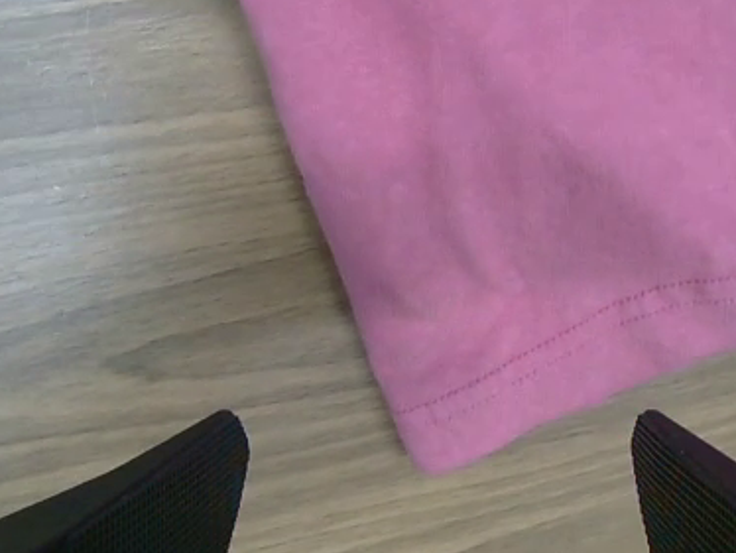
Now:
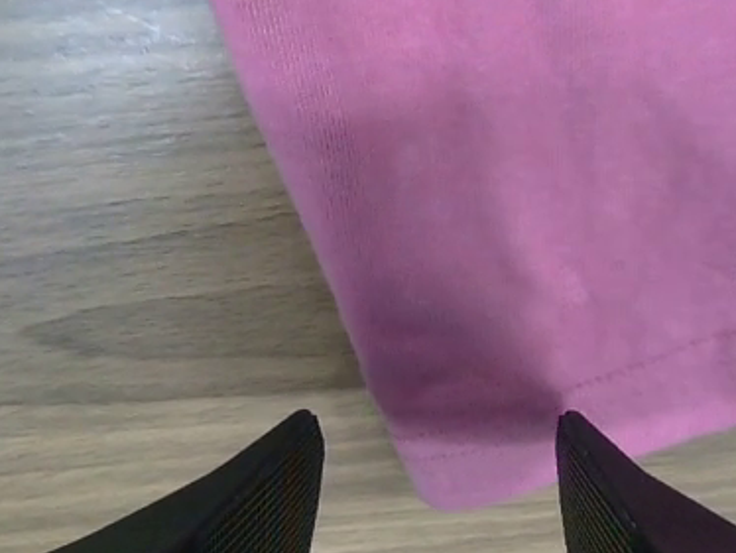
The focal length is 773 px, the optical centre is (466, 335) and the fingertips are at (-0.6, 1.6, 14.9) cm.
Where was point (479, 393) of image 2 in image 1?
[457, 371]
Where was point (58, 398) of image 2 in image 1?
[124, 422]
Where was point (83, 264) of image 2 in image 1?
[160, 301]
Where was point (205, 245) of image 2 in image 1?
[252, 278]
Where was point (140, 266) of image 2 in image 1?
[202, 299]
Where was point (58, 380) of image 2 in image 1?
[126, 405]
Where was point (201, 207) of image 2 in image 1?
[251, 249]
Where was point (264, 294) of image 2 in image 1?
[293, 314]
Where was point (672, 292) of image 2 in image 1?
[580, 273]
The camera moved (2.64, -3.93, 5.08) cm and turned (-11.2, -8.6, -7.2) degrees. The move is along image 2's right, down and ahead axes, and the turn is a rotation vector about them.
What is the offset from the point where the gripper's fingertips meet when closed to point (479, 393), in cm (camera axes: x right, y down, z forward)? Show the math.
Same point in image 1: (457, 371)
Lens distortion: small
Corrected for the turn = (457, 371) rotated by (11.2, 8.6, 7.2) degrees = (579, 225)
Parallax in y = 225 - 393 = -168 px
Pixels from centre = 225 - 335 = -110 px
Depth = (focal length * move down - pixels from centre * move ahead) / parallax = (773 * (-3.93) - (-110) * 5.08) / (-168) = (-3037.89 - (-558.8)) / (-168) = -2479.09 / (-168) = 14.8 cm
Right of the camera = (x - centre x) * depth / focal length = (479 - 466) * 14.8 / 773 = 0.2 cm
Down from the camera = (y - centre y) * depth / focal length = (393 - 335) * 14.8 / 773 = 1.1 cm
Offset = (right, down, depth) - fingertips = (0.2, 1.1, 14.8) - (-0.6, 1.6, 14.9) = (0.8, -0.5, -0.1) cm
If I closed now, would that point be between the fingertips? yes
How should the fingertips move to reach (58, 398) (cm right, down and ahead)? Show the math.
Same point in image 1: (124, 422)
Lens distortion: small
Corrected for the turn = (124, 422) rotated by (11.2, 8.6, 7.2) degrees = (256, 236)
Parallax in x = 256 - 58 = 198 px
Pixels from centre = 256 - 466 = -210 px
Depth = (focal length * move right - pixels from centre * move ahead) / parallax = (773 * 2.64 - (-210) * 5.08) / 198 = (2040.72 - (-1066.8)) / 198 = 3107.52 / 198 = 15.7 cm
Right of the camera = (x - centre x) * depth / focal length = (58 - 466) * 15.7 / 773 = -8.3 cm
Down from the camera = (y - centre y) * depth / focal length = (398 - 335) * 15.7 / 773 = 1.3 cm
Offset = (right, down, depth) - fingertips = (-8.3, 1.3, 15.7) - (-0.6, 1.6, 14.9) = (-7.7, -0.3, 0.8) cm
If I closed now, would that point be between the fingertips? no
